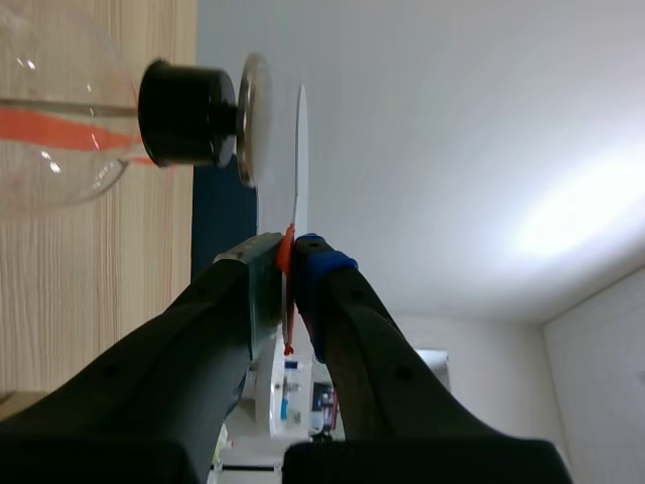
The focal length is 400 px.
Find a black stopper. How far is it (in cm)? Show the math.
Location: (186, 103)
Edge pixels: (187, 164), (188, 68)
Size in the image = √((188 − 187)² + (164 − 68)²) = 96 px
Real size ≈ 3.4 cm
Distance from the camera = focal length × real size ÷ size in the image = 400 × 3.4 ÷ 96 = 14.2 cm
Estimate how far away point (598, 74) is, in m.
1.067
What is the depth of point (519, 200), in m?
1.577
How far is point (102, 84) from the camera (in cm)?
13.0
